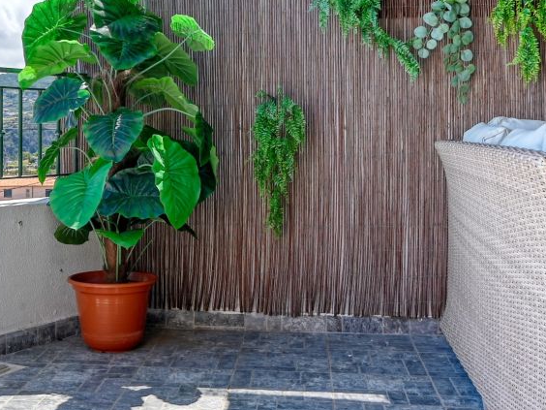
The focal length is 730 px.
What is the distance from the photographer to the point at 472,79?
3778mm

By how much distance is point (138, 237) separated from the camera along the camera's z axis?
331cm

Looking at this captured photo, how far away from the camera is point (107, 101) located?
3386 millimetres

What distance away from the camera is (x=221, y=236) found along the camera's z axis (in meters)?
3.89

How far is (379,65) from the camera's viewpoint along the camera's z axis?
3770 mm

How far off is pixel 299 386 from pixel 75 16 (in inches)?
73.4

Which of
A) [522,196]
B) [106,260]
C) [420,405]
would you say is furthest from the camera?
[106,260]

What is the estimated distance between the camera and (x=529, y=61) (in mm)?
3696

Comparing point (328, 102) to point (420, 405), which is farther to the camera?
point (328, 102)

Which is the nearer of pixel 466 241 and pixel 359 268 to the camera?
pixel 466 241

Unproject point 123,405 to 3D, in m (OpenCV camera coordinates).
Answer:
(-0.56, 0.74, 2.77)

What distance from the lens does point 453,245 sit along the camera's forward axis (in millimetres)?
3502

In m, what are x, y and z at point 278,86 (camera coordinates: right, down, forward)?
(0.02, -0.61, 3.77)

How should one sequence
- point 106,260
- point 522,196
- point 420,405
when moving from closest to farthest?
1. point 522,196
2. point 420,405
3. point 106,260

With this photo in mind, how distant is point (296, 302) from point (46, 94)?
5.57 ft

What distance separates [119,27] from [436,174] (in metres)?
1.77

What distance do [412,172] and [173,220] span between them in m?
1.36

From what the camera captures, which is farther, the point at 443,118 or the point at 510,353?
the point at 443,118

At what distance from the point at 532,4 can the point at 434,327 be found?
5.49 feet

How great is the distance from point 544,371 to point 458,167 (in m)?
1.16

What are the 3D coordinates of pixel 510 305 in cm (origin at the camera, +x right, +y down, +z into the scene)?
(71, 30, 238)

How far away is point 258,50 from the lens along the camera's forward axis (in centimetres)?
376

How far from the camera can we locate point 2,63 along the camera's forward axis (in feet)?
10.9
